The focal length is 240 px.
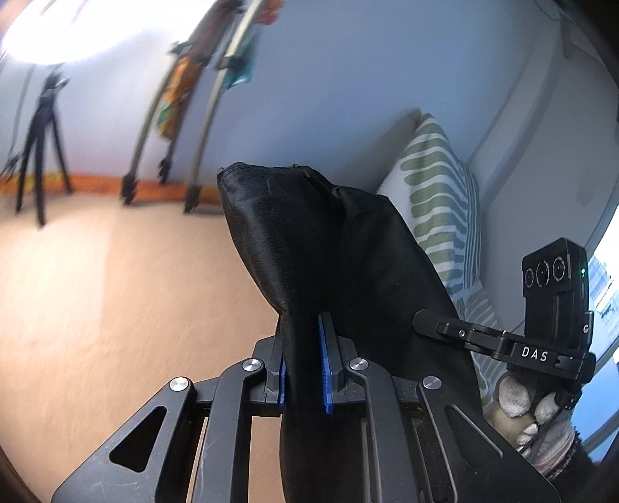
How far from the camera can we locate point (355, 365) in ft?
0.27

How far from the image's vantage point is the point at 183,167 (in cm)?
36.2

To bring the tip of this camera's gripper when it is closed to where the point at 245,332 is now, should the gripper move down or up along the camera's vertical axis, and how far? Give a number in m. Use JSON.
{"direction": "down", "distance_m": 0.047}

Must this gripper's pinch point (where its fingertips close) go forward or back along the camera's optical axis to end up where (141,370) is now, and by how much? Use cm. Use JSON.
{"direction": "forward", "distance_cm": 4.3}

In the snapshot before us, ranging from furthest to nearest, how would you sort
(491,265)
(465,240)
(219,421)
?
1. (491,265)
2. (465,240)
3. (219,421)

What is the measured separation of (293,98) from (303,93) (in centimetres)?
2.2

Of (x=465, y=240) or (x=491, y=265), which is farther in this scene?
(x=491, y=265)

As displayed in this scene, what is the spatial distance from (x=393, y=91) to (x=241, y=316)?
537mm

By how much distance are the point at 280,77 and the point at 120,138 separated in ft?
0.90

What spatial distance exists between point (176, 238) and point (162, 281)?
0.08 meters

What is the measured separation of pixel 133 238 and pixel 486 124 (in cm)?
118.0

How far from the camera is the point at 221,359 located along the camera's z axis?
9.00 inches

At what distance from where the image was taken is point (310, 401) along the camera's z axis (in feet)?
0.32

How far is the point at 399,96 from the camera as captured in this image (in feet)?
1.42

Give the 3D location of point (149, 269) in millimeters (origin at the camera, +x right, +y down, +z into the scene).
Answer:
(-188, 9, 248)

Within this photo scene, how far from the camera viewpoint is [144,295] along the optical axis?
0.23m

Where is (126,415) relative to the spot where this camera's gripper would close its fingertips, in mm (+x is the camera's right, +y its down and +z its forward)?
(-156, 98, 3)

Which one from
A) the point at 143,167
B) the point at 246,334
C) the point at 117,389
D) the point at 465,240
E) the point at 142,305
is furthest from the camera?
the point at 465,240

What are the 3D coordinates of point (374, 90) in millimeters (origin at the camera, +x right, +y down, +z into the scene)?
(143, -360, 399)

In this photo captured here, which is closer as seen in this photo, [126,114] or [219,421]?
[219,421]

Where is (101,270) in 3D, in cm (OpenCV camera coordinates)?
(-23.6, 0.9, 20.6)

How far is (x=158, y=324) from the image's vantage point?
0.21 m

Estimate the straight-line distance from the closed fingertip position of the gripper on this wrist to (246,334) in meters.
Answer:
0.16

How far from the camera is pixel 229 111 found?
1.070 ft

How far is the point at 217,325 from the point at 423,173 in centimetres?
55.4

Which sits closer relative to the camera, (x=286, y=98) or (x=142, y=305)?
(x=142, y=305)

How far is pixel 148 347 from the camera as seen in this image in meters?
0.19
